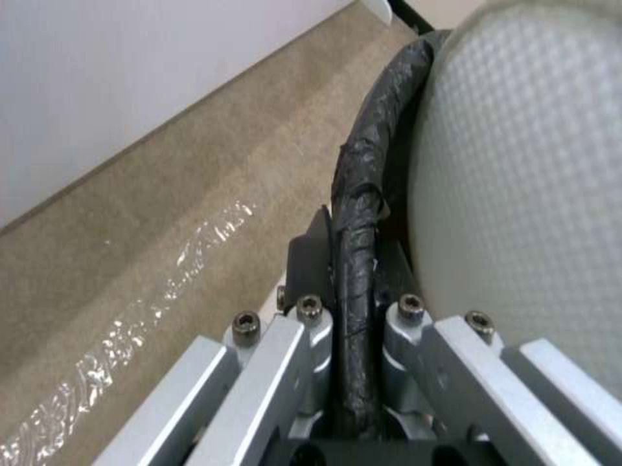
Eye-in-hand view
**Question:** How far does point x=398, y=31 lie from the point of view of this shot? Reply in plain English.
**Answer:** From where the picture was taken, point x=398, y=31 is about 122.4 centimeters away.

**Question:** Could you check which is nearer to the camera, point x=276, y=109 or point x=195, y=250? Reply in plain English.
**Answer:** Weighing point x=276, y=109 against point x=195, y=250 for camera distance, the nearer is point x=195, y=250.

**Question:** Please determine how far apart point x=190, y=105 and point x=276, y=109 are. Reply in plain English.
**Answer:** A string stretched from point x=190, y=105 to point x=276, y=109 would measure 20.5 centimeters.

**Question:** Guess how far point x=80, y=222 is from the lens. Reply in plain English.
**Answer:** Point x=80, y=222 has a depth from the camera of 49.5 centimeters.

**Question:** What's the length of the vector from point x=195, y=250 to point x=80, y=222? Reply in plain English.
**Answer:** The distance from point x=195, y=250 to point x=80, y=222 is 17.6 centimeters.

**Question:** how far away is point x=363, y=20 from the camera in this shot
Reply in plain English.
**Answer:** The distance between the lens and point x=363, y=20 is 115.7 centimeters.

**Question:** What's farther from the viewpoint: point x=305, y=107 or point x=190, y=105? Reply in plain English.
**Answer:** Seen from the camera, of point x=305, y=107 and point x=190, y=105 the further one is point x=305, y=107.

